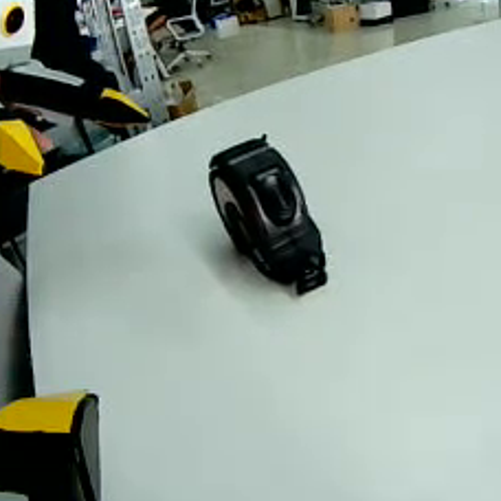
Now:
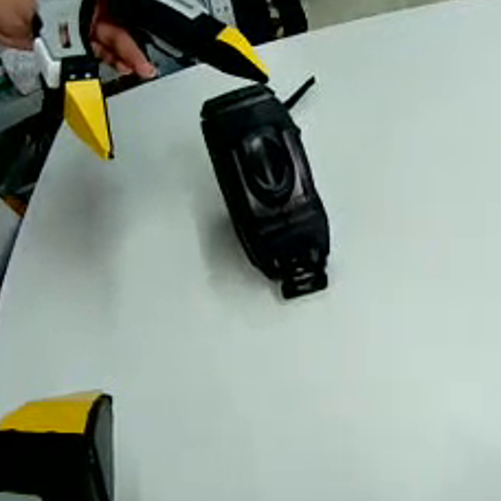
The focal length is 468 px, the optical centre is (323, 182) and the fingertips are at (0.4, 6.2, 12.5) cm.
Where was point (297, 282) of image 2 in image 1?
[307, 280]
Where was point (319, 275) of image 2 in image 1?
[321, 274]
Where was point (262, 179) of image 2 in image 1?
[276, 206]
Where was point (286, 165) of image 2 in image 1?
[290, 195]
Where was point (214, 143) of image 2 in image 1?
[225, 185]
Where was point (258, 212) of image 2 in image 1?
[271, 231]
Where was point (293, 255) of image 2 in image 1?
[301, 262]
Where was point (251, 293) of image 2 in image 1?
[265, 297]
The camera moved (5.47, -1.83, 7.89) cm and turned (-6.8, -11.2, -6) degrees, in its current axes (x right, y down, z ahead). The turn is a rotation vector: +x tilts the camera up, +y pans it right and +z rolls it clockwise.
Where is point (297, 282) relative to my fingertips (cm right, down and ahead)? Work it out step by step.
Same point in image 1: (307, 280)
Lens distortion: small
Without the rotation = (307, 280) rotated by (6.8, 11.2, 6) degrees = (391, 226)
Disparity in x = 391 - 297 = 94 px
Pixels from centre = 391 - 323 = 68 px
Depth = (focal length · move right - pixels from centre · move ahead) / disparity = (468 · 5.47 - 68 · 7.89) / 94 = (2559.96 - 536.52) / 94 = 2023.44 / 94 = 21.5 cm
Right of the camera = (x - centre x) · depth / focal length = (297 - 323) · 21.5 / 468 = -1.2 cm
Down from the camera = (y - centre y) · depth / focal length = (282 - 182) · 21.5 / 468 = 4.6 cm
Offset = (right, down, depth) - fingertips = (-1.2, 4.6, 21.5) - (0.4, 6.2, 12.5) = (-1.6, -1.6, 9.0) cm
Would closing now pinch that exact spot? no
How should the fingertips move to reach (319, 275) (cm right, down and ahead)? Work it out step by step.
Same point in image 1: (321, 274)
Lens distortion: small
Without the rotation = (321, 274) rotated by (6.8, 11.2, 6) degrees = (406, 222)
Disparity in x = 406 - 319 = 87 px
Pixels from centre = 406 - 323 = 83 px
Depth = (focal length · move right - pixels from centre · move ahead) / disparity = (468 · 5.47 - 83 · 7.89) / 87 = (2559.96 - 654.87) / 87 = 1905.09 / 87 = 21.9 cm
Right of the camera = (x - centre x) · depth / focal length = (319 - 323) · 21.9 / 468 = -0.2 cm
Down from the camera = (y - centre y) · depth / focal length = (275 - 182) · 21.9 / 468 = 4.4 cm
Offset = (right, down, depth) - fingertips = (-0.2, 4.4, 21.9) - (0.4, 6.2, 12.5) = (-0.6, -1.8, 9.4) cm
Would closing now pinch that exact spot? no
